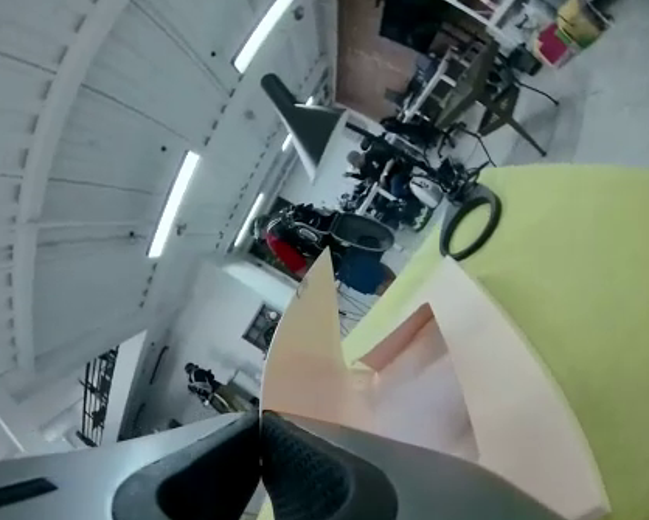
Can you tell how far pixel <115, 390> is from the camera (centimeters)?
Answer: 311.6
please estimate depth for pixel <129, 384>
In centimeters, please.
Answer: 312.2
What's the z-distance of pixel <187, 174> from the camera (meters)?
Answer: 2.093
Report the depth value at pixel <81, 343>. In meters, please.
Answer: 1.754
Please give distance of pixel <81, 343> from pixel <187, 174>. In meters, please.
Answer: 2.432
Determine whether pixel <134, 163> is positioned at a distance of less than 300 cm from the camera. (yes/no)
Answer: Yes.
